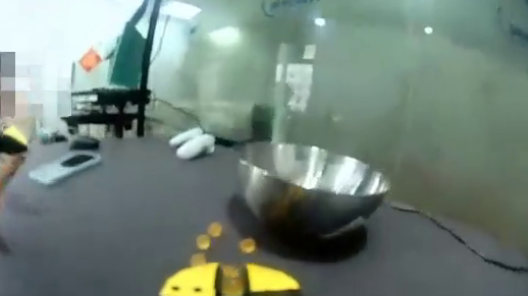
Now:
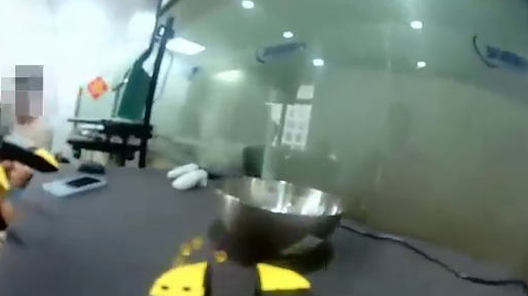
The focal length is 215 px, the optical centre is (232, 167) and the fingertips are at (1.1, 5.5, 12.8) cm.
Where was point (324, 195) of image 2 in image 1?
[361, 166]
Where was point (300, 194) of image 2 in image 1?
[331, 162]
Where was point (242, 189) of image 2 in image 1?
[266, 158]
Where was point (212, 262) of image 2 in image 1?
[230, 259]
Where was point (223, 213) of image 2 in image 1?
[247, 188]
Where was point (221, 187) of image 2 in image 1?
[244, 157]
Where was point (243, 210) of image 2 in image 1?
[274, 185]
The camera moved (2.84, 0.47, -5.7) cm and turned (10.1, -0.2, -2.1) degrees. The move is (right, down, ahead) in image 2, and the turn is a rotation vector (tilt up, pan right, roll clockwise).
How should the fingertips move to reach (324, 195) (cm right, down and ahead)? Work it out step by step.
In image 1: (361, 166)
Lens distortion: too large to triangulate
Depth ≈ 34.4 cm
Right of the camera ≈ 15.9 cm
Down from the camera ≈ 4.9 cm
From the fingertips = (right, down, depth) - fingertips = (15.9, 4.9, 34.4) - (1.1, 5.5, 12.8) = (14.8, -0.6, 21.6) cm
Would the fingertips close on that exact spot? no
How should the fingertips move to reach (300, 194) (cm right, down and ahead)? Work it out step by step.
In image 1: (331, 162)
Lens distortion: too large to triangulate
Depth ≈ 37.2 cm
Right of the camera ≈ 12.3 cm
Down from the camera ≈ 5.0 cm
From the fingertips = (right, down, depth) - fingertips = (12.3, 5.0, 37.2) - (1.1, 5.5, 12.8) = (11.2, -0.5, 24.4) cm
Would the fingertips close on that exact spot? no
